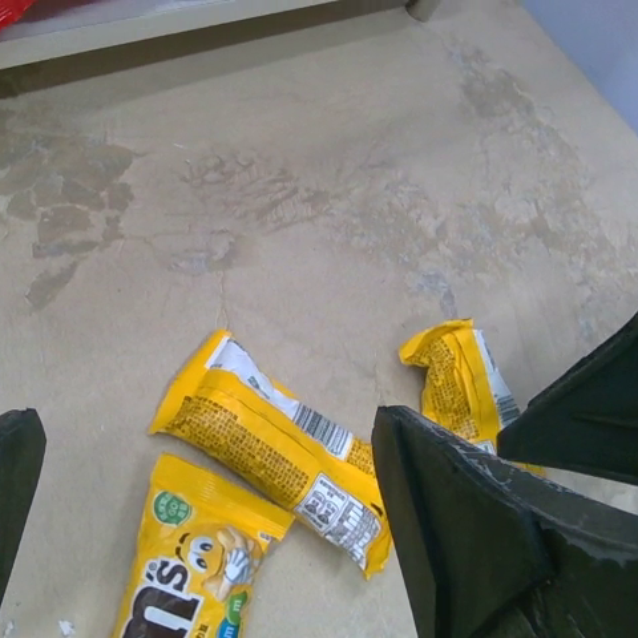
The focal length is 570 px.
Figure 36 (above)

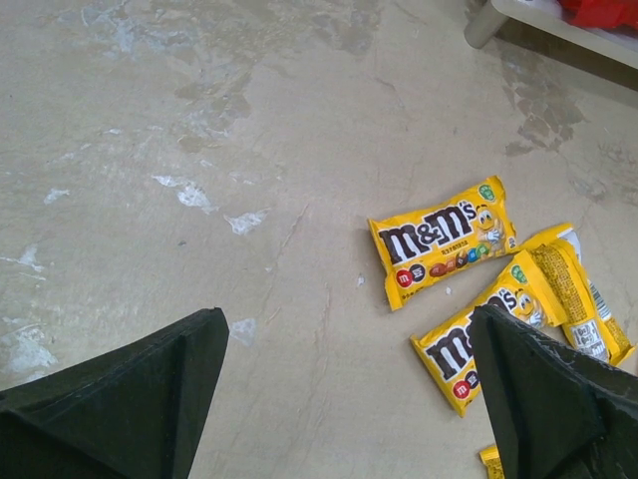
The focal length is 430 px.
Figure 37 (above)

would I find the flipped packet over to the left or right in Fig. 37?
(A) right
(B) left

(A) right

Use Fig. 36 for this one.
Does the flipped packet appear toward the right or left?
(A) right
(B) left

(B) left

